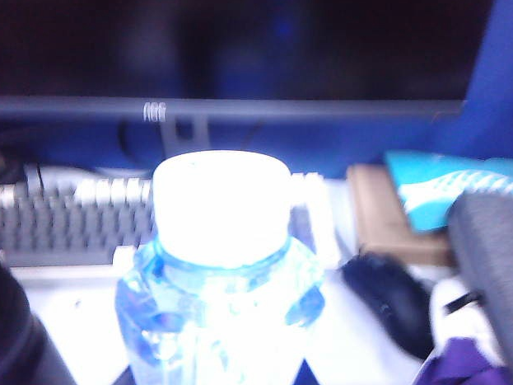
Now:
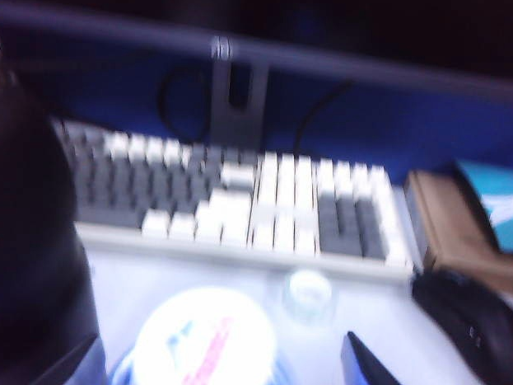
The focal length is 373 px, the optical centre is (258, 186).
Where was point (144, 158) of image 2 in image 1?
[109, 201]
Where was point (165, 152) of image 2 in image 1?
[127, 191]
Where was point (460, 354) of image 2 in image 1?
[380, 325]
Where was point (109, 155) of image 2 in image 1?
[79, 203]
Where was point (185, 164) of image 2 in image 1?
[145, 199]
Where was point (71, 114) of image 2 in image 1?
[46, 161]
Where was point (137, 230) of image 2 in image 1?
[109, 265]
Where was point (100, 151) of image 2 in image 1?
[71, 200]
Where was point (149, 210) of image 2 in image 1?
[117, 247]
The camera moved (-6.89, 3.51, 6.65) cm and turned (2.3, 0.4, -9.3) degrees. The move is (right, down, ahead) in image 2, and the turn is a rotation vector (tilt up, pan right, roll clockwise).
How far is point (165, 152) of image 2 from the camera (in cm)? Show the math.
In image 1: (127, 191)
Lens distortion: small
Without the rotation = (127, 191) rotated by (-2.3, -0.4, 9.3) degrees = (124, 184)
Disparity in x = 124 - 165 = -41 px
Pixels from centre = 124 - 258 = -134 px
Depth = (focal length × move right - pixels from centre × move ahead) / disparity = (373 × (-6.89) - (-134) × 6.65) / (-41) = (-2569.97 - (-891.1)) / (-41) = -1678.87 / (-41) = 40.9 cm
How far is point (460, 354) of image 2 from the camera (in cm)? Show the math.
In image 1: (380, 325)
Lens distortion: small
Without the rotation = (380, 325) rotated by (-2.3, -0.4, 9.3) degrees = (354, 360)
Disparity in x = 354 - 460 = -106 px
Pixels from centre = 354 - 258 = 96 px
Depth = (focal length × move right - pixels from centre × move ahead) / disparity = (373 × (-6.89) - 96 × 6.65) / (-106) = (-2569.97 - 638.4) / (-106) = -3208.37 / (-106) = 30.3 cm
